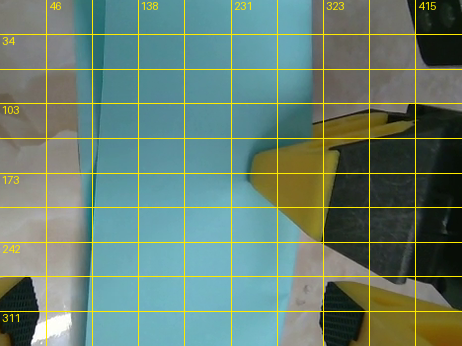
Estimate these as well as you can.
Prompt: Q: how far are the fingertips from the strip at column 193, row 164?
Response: 82 millimeters

